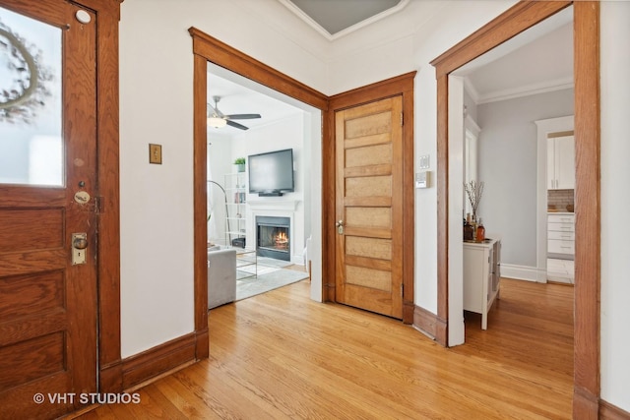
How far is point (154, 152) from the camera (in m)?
1.811
